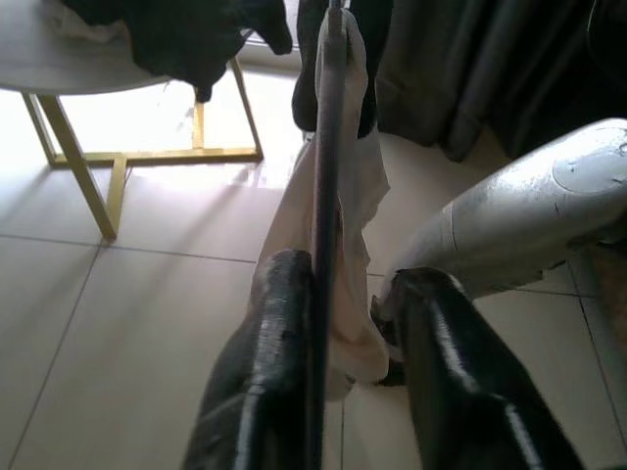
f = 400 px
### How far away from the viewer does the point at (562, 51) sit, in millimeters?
962mm

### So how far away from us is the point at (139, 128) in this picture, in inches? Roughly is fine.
45in

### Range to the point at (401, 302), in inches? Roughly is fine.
3in

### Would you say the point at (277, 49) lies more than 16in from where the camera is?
yes

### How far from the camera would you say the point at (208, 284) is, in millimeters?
895mm

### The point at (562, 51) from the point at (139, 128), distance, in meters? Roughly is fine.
1.14m

